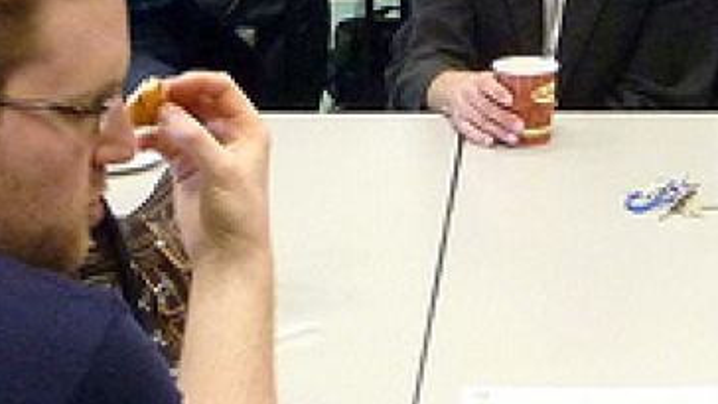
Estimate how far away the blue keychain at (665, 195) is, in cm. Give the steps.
Edges: (623, 207), (699, 188)
Physical size ≈ 10.0 cm
Size in pixels = √((699 − 623)² + (207 − 188)²) = 78 px
Focal length ≈ 1890 px
Depth = focal length × physical size / size in pixels = 1890 × 10.0 / 78 = 242.3 cm
